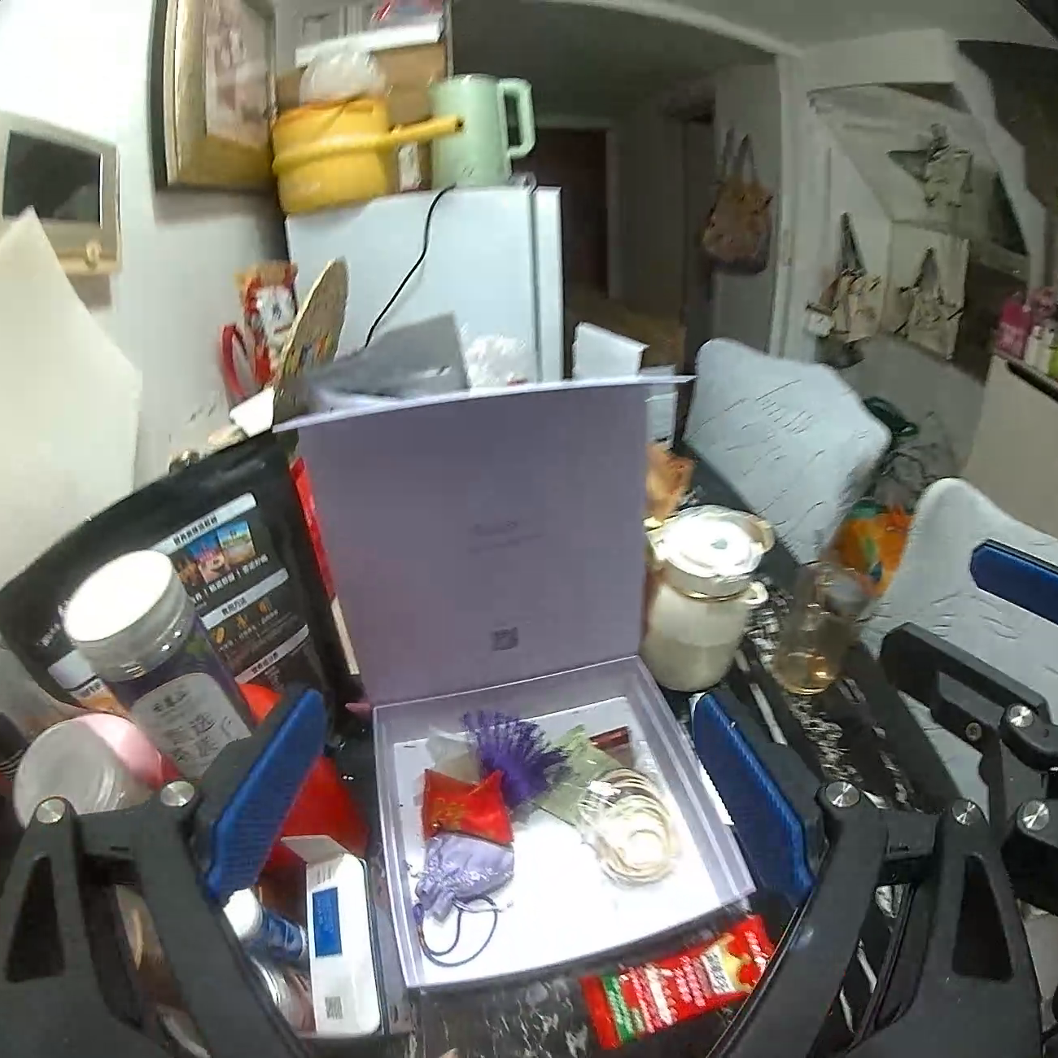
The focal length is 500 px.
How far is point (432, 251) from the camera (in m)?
0.78
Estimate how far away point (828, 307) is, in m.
1.48
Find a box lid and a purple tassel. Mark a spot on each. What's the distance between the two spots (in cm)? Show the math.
Box lid: pixel (482, 523), depth ≈ 31.8 cm
Purple tassel: pixel (513, 747), depth ≈ 34.9 cm
Gap in the image plane ≈ 16.3 cm
Depth gap = 34.9 - 31.8 = 3.1 cm
Total distance = sqrt(gap in the image plane^2 + depth gap^2) = sqrt(16.3^2 + 3.1^2) = 16.6 cm
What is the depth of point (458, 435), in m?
0.29
